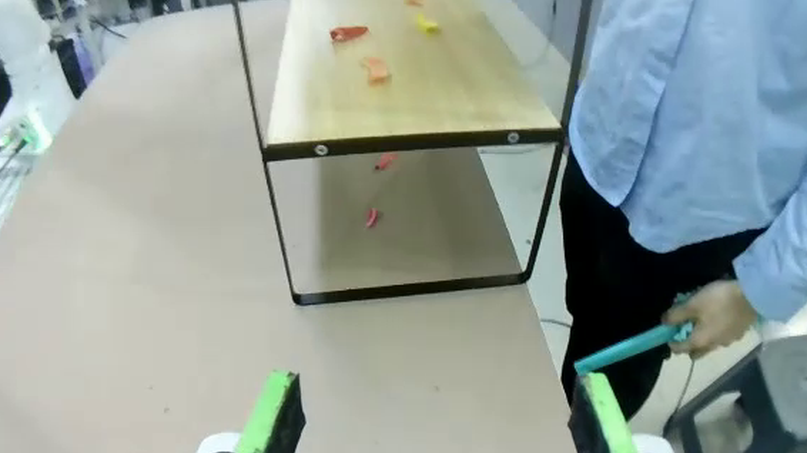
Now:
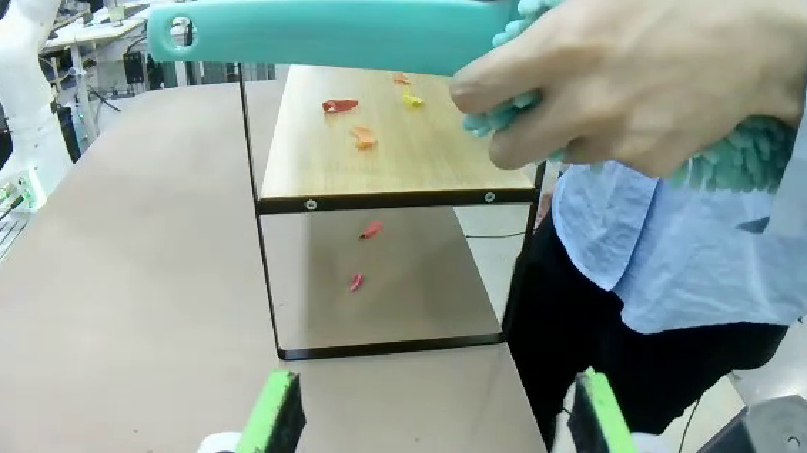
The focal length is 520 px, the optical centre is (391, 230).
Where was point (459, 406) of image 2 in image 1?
[480, 354]
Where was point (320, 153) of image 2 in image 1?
[329, 89]
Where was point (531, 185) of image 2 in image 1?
[557, 125]
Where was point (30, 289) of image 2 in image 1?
[37, 240]
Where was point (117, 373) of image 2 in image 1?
[129, 326]
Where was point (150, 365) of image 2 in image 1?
[162, 315]
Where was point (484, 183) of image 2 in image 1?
[506, 122]
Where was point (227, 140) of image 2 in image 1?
[232, 66]
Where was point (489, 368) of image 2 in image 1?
[511, 311]
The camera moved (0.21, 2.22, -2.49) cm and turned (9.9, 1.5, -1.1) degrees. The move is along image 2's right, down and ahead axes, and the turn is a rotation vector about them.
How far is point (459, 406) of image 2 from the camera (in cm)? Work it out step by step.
Match in image 1: (480, 354)
Lens distortion: too large to triangulate
Depth by eye ≈ 38.7 cm
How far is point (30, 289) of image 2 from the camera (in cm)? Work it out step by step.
Match in image 1: (37, 240)
Lens distortion: too large to triangulate
Depth by eye ≈ 56.8 cm
